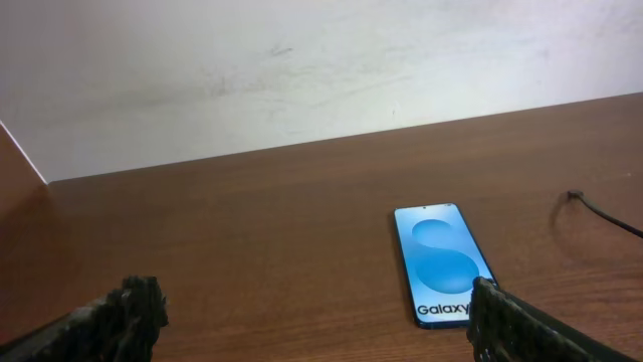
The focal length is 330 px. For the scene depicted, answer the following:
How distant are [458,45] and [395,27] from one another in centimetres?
11.5

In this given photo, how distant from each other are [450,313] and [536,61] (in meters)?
0.519

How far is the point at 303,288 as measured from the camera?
1.051 feet

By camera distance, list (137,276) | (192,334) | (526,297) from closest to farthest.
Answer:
(526,297)
(192,334)
(137,276)

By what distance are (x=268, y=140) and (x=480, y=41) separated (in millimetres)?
413

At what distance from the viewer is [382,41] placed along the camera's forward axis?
54.8 cm

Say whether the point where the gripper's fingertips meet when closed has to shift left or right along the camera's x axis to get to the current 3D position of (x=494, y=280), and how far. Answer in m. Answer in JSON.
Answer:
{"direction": "right", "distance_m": 0.158}

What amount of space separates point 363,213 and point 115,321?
0.351 m

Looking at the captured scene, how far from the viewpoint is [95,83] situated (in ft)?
1.876

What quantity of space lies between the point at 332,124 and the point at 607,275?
17.73 inches

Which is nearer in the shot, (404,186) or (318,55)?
(404,186)

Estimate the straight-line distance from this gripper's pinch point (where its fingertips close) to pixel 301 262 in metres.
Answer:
0.263

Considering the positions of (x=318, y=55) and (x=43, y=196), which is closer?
(x=318, y=55)

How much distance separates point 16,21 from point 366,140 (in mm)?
606

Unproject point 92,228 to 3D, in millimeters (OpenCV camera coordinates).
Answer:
(-340, 70, 479)

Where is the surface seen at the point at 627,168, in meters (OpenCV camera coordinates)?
(0.385, -0.017, 0.407)

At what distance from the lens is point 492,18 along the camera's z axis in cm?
53.4

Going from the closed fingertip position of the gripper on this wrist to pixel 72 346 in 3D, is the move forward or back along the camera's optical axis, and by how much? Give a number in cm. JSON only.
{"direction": "back", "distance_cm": 3.3}

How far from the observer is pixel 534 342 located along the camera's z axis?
7.0 centimetres

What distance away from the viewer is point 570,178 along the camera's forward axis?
406mm

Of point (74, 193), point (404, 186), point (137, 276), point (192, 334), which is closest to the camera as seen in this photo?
point (192, 334)

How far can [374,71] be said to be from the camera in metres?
0.573

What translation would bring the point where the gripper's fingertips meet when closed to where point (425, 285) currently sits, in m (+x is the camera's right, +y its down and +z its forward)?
(0.095, 0.060, 0.200)

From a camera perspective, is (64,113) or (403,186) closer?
(403,186)

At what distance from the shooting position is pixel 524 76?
58.3 cm

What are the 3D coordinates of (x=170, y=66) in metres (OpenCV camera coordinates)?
(-0.262, -0.198, 0.560)

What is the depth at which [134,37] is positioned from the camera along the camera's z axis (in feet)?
1.762
